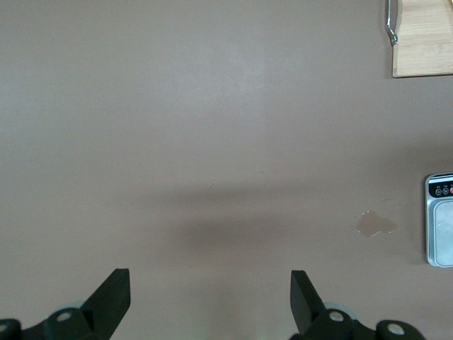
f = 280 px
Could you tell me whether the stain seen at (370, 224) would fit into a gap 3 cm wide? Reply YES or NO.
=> NO
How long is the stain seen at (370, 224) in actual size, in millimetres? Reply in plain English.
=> The estimated length of the stain seen at (370, 224) is 69 mm.
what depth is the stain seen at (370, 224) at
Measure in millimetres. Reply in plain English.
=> Along the camera's viewing axis, the stain seen at (370, 224) is 593 mm out.
